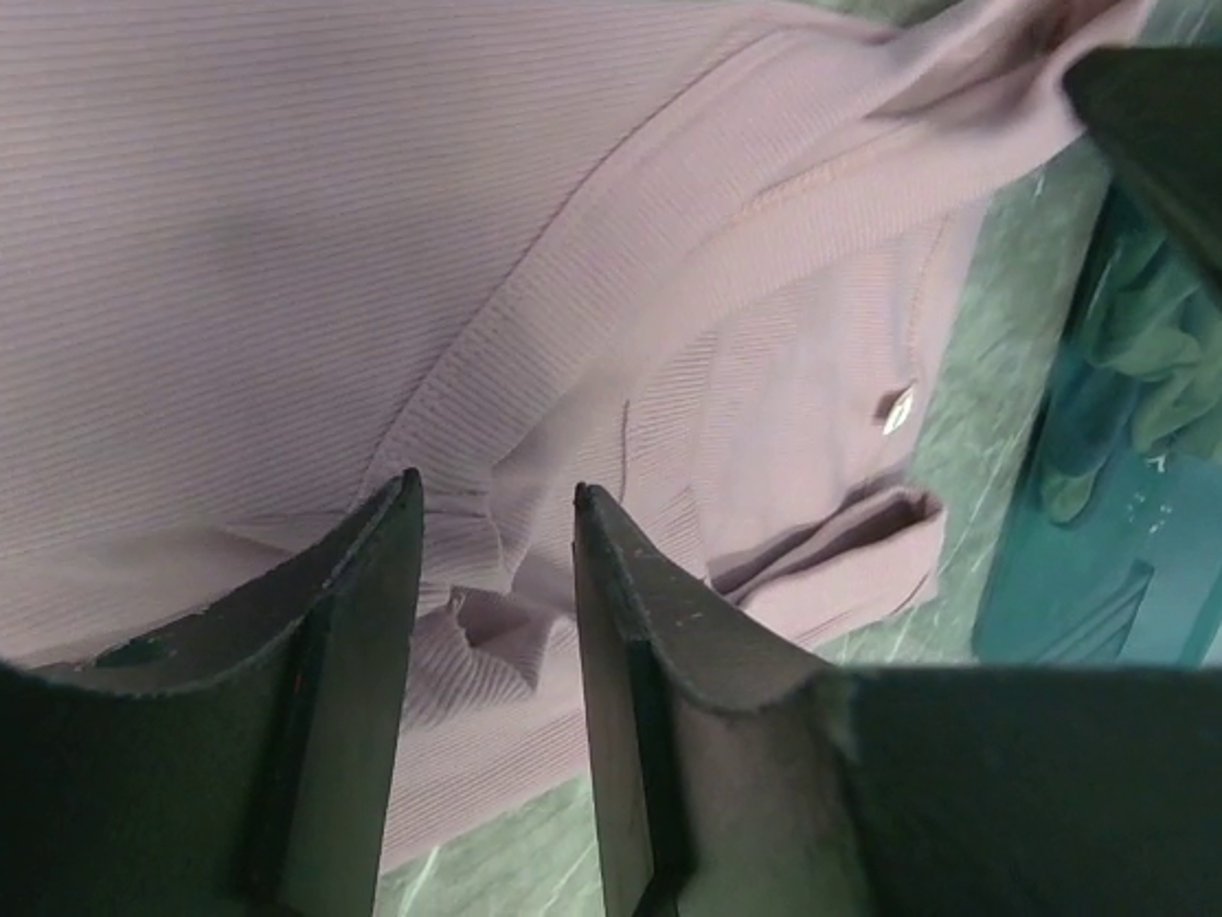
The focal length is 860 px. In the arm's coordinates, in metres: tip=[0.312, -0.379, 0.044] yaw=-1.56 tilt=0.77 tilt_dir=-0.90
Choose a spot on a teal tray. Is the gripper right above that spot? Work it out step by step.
Teal tray: at (1115, 501)
Going straight down, the gripper lands at: (438, 454)
Gap right in the image ≈ 0.342 m
Gap up in the image ≈ -0.128 m
Image right, in the arm's axes = (cos(yaw), sin(yaw)) = (cos(-1.56), sin(-1.56)) = (0.011, -1.000)
Image up, in the arm's axes = (-sin(yaw), cos(yaw)) = (1.000, 0.011)
Move = gap right × image right + gap up × image up = 0.342 × (0.011, -1.000) + (-0.128) × (1.000, 0.011) = (-0.124, -0.343) m
Goal = tip + move = (0.312, -0.379) + (-0.124, -0.343) = (0.188, -0.722) m
Length of the move = √((-0.124)² + (-0.343)²) = 0.365 m
Lined up (within 0.02 m)? 0.365 ≥ 0.02, so no
